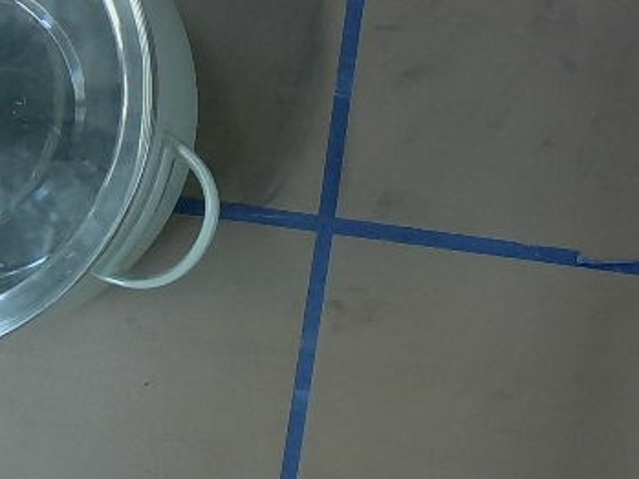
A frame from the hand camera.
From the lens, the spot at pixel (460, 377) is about 0.51 metres away.
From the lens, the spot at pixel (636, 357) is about 0.51 metres away.
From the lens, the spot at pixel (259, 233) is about 0.50 metres away.
